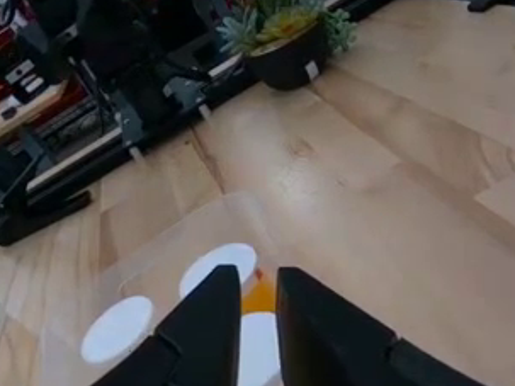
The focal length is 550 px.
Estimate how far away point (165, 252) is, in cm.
48.4
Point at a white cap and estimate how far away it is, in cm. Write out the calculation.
Location: (119, 329)
Edge pixels: (88, 361), (148, 301)
Span in the image = sqrt((148 - 88)^2 + (361 - 301)^2) = 85 px
Actual span: about 4.3 cm
Depth = focal length * actual span / span in the image = 550 * 4.3 / 85 = 27.8 cm
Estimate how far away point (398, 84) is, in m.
0.519
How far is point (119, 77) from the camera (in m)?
0.690
